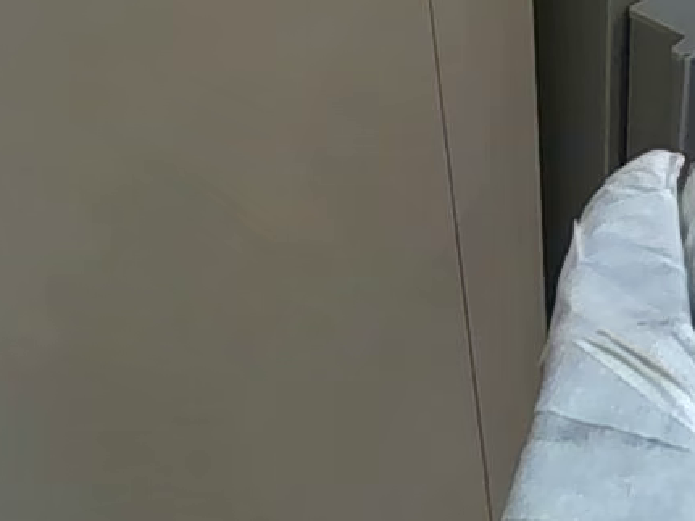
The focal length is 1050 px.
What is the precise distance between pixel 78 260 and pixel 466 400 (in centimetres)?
32.8

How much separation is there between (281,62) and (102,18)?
0.084 metres

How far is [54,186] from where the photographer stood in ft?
1.426

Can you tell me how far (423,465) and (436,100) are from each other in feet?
0.929

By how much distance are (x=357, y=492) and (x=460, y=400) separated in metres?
0.089

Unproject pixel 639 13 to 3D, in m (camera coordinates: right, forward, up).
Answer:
(0.151, 0.534, 0.131)

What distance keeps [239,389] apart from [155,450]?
0.160 ft

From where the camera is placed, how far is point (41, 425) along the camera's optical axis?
19.53 inches

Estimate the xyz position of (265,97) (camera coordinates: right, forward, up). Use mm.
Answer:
(-34, 472, 71)

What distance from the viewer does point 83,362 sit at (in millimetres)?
490

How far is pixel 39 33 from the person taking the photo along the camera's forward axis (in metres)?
0.397

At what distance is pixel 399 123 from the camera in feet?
1.748

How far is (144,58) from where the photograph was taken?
427mm

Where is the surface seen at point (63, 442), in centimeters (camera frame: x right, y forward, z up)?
(-12.3, 50.9, -8.1)

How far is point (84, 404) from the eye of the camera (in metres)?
0.505

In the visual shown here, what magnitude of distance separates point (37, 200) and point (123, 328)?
0.082 metres

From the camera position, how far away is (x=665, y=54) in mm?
524

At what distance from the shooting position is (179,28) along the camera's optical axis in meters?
0.428
